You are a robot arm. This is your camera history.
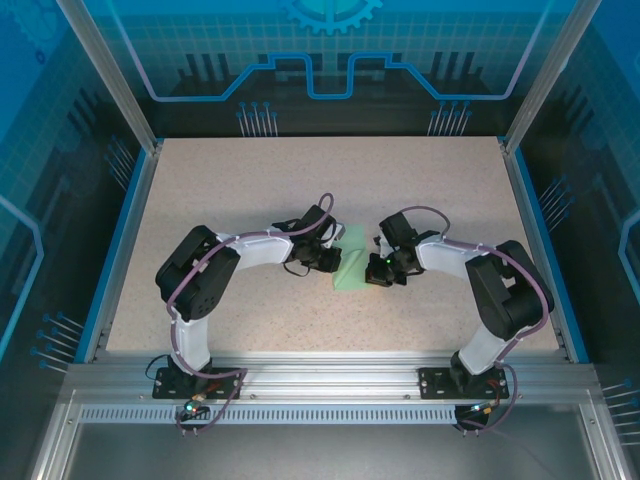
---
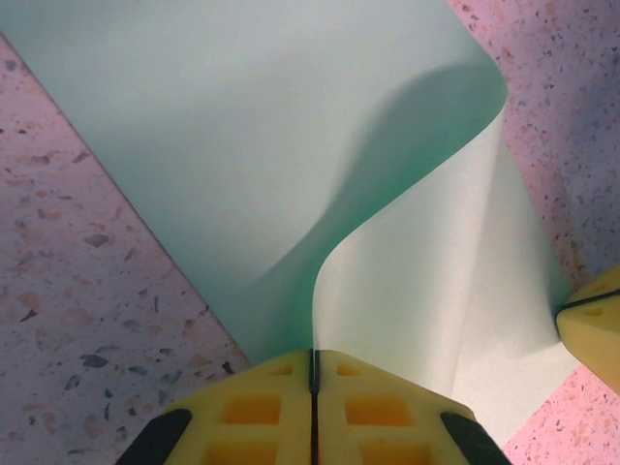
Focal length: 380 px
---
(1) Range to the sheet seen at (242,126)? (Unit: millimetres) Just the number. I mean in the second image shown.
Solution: 89
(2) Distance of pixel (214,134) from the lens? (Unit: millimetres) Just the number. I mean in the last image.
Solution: 87
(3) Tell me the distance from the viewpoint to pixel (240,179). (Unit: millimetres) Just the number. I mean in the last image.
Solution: 90
